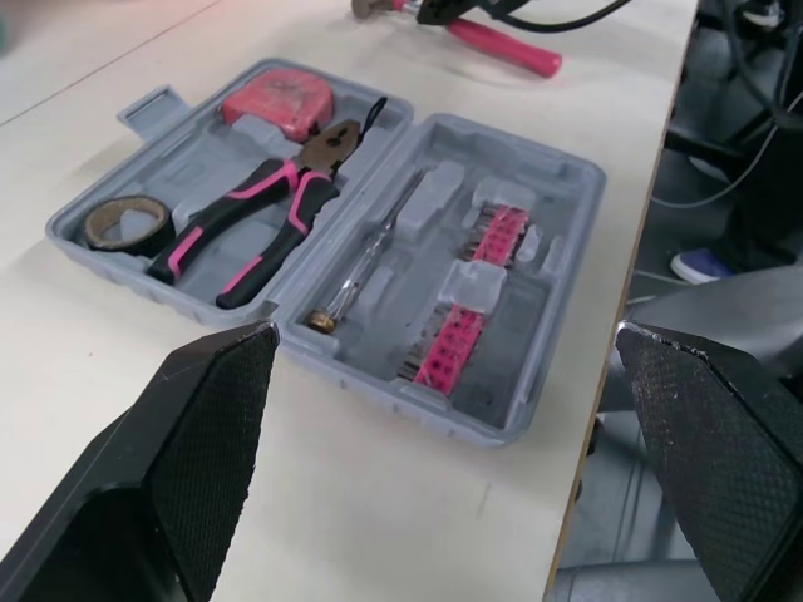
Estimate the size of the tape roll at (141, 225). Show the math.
Actual size ≈ 4.3 cm
Edge pixels: (86, 218), (174, 230)
Apparent size = sqrt((174 - 86)^2 + (230 - 218)^2) = 89 px
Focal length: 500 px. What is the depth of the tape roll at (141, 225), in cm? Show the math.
Distance = focal length * actual size / apparent size = 500 * 4.3 / 89 = 24.2 cm
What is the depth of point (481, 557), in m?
0.188
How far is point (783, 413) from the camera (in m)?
0.064
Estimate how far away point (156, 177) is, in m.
0.282
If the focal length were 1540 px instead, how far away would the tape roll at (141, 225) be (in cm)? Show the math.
Distance = focal length * actual size / apparent size = 1540 * 4.3 / 89 = 74.4 cm
